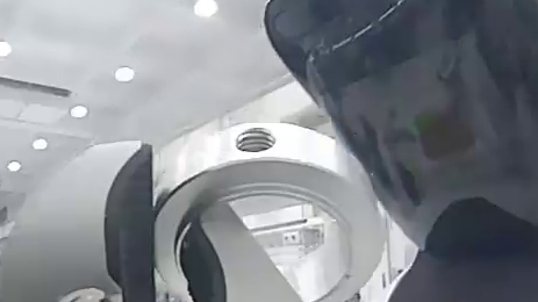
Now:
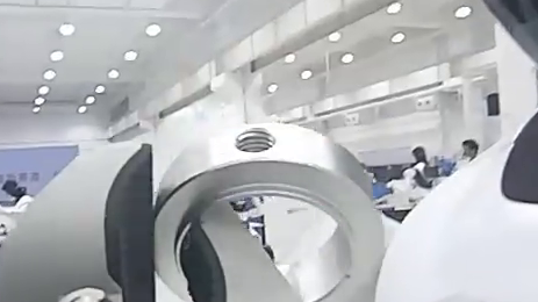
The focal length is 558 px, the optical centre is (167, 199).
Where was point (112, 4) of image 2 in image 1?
[1, 114]
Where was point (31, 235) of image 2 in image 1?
moved
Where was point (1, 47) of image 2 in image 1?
out of view
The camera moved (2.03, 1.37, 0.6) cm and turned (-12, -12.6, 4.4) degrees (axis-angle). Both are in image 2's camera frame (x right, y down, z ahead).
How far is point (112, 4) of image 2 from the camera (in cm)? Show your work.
Match in image 1: (1, 114)
Lens distortion: small
Without the rotation = (1, 114) rotated by (12, 12.6, -4.4) degrees = (113, 3)
Disparity in x = 113 − 112 = 1 px, too small to triangulate
Estimated depth ≈ 782.4 cm
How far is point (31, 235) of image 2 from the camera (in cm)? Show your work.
Match in image 1: it moved, so can't triangulate
Estimated depth ≈ 10.4 cm
